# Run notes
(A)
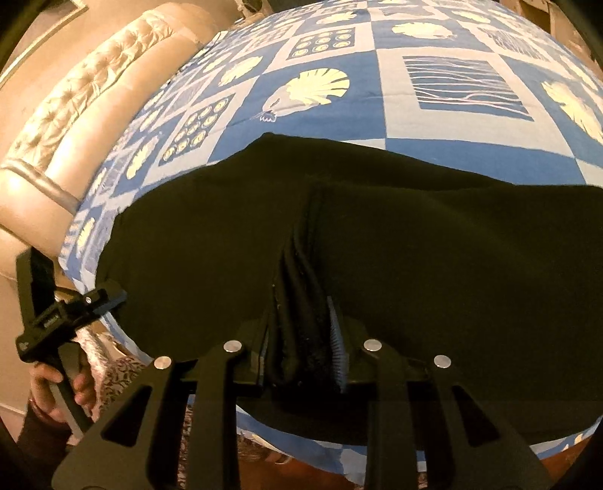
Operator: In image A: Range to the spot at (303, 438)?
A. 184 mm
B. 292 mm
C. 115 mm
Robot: C. 115 mm
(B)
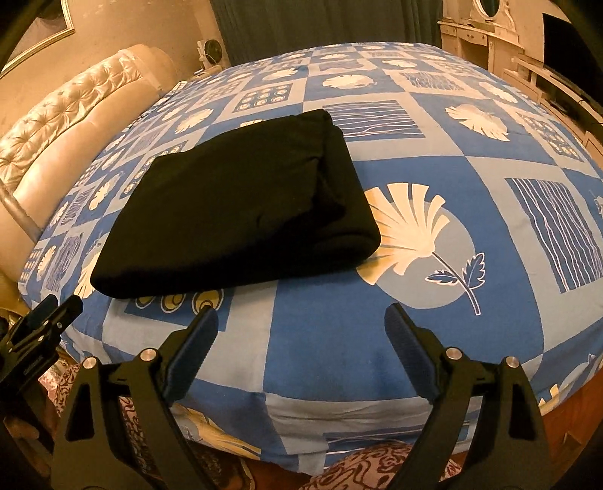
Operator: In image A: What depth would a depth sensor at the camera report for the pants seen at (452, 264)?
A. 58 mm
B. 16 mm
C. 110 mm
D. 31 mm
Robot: C. 110 mm
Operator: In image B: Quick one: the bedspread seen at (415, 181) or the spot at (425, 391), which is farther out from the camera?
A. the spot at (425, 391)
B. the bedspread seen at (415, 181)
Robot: B. the bedspread seen at (415, 181)
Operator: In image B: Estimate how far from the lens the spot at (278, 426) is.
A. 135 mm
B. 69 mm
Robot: A. 135 mm
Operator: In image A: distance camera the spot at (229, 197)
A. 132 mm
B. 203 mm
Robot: B. 203 mm
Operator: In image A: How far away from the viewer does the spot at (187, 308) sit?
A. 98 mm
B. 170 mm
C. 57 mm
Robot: B. 170 mm
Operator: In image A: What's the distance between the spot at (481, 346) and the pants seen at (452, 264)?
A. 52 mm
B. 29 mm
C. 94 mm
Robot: A. 52 mm
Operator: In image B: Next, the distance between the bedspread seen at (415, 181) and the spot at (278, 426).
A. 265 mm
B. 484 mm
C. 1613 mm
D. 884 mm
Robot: A. 265 mm
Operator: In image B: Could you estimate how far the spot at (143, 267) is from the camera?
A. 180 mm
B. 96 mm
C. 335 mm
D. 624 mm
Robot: A. 180 mm
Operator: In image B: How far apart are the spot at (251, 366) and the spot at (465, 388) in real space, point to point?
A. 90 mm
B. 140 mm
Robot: B. 140 mm
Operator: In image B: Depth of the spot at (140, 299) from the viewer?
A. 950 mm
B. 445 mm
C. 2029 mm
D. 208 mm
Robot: D. 208 mm
